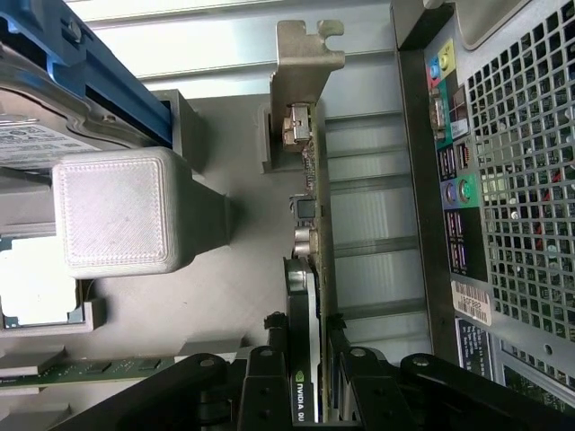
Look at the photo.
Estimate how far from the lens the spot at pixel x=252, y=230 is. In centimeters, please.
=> 21.8 cm
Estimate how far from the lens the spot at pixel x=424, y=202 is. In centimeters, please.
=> 20.7 cm
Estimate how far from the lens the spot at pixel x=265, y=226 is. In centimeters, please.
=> 21.8 cm
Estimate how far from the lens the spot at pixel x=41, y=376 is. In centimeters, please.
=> 19.3 cm
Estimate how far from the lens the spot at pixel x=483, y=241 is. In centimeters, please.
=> 16.9 cm
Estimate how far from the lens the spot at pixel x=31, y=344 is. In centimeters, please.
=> 21.3 cm
